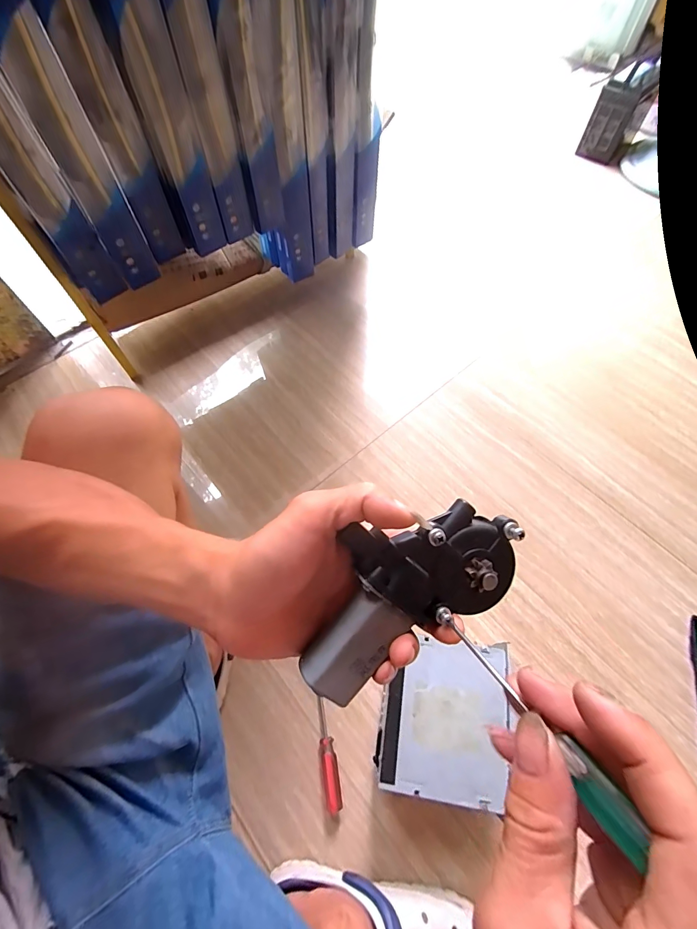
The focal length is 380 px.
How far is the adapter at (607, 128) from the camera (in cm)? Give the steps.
Edge pixels: (625, 86), (593, 162)
Actual size ≈ 25.9 cm
Apparent size = √((625 − 593)² + (162 − 86)²) = 82 px
Distance from the camera = focal length × actual size ÷ apparent size = 380 × 25.9 ÷ 82 = 120.0 cm
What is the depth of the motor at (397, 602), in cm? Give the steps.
Edge pixels: (299, 669), (516, 522)
Actual size ≈ 15.9 cm
Apparent size = √((516 − 299)² + (669 − 522)²) = 262 px
Distance from the camera = focal length × actual size ÷ apparent size = 380 × 15.9 ÷ 262 = 23.1 cm
